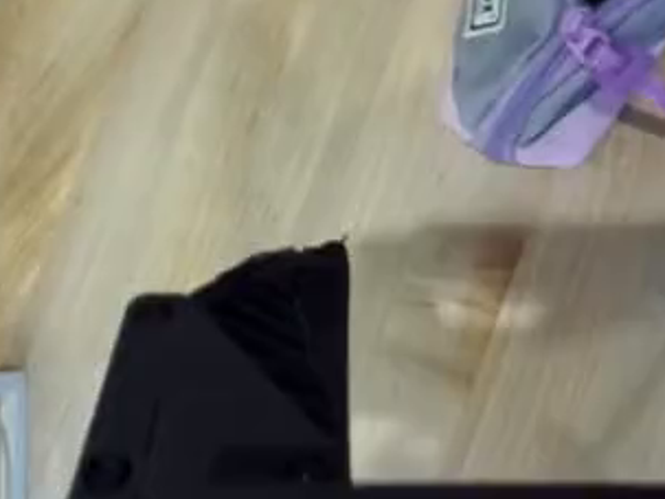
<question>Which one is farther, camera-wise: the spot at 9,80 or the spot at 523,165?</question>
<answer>the spot at 9,80</answer>
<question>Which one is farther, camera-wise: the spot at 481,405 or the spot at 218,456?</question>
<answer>the spot at 481,405</answer>
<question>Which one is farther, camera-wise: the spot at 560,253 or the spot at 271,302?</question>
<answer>the spot at 560,253</answer>
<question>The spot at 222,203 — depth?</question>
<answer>around 15.8 in</answer>
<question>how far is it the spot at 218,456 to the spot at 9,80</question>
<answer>around 14.6 in</answer>
